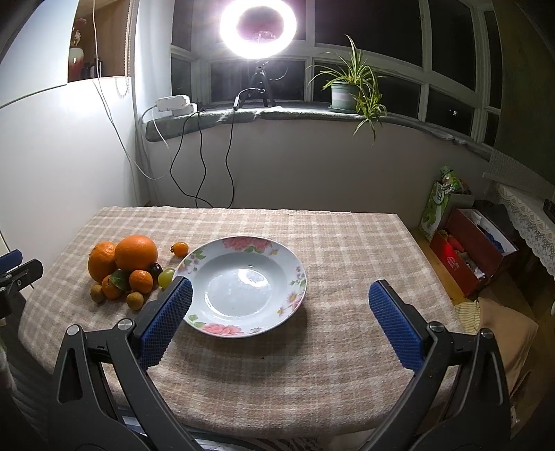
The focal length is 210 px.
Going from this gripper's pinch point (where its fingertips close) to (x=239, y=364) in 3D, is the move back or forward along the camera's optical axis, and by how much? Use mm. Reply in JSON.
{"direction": "forward", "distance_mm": 66}

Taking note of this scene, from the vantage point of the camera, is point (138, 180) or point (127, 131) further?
point (138, 180)

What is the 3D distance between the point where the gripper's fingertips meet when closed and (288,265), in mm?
175

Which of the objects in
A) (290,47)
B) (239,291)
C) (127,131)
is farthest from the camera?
(290,47)

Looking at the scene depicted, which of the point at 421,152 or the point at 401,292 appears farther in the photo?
the point at 421,152

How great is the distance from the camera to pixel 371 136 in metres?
0.645

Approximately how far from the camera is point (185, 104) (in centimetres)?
61.6

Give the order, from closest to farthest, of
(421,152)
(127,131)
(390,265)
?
(390,265)
(127,131)
(421,152)

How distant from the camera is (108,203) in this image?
529 mm

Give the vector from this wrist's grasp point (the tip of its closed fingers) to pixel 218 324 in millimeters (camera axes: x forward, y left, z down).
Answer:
(89, 71, 85)

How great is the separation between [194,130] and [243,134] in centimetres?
16.9

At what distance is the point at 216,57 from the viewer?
3.513ft

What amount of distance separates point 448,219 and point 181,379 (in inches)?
37.81

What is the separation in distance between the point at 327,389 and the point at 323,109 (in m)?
0.827

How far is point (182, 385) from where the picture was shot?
0.532 feet

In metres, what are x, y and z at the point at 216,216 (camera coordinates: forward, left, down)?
(0.453, 0.135, -0.005)

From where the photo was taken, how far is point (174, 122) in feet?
2.043

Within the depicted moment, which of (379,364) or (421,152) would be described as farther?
(421,152)

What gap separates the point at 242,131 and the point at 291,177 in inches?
8.99

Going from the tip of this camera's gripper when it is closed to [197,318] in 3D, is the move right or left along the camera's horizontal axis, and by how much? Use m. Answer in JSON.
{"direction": "left", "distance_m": 0.096}

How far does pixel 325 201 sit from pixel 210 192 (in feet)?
1.413

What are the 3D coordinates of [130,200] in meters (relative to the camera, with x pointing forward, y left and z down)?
(0.658, 0.552, -0.071)

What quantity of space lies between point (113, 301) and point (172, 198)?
604 millimetres

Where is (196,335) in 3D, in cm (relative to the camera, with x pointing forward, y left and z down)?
(22.2, 10.1, 14.4)

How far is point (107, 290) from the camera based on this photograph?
230 millimetres

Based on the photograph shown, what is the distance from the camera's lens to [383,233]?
40.5 centimetres

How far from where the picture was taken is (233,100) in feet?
4.263
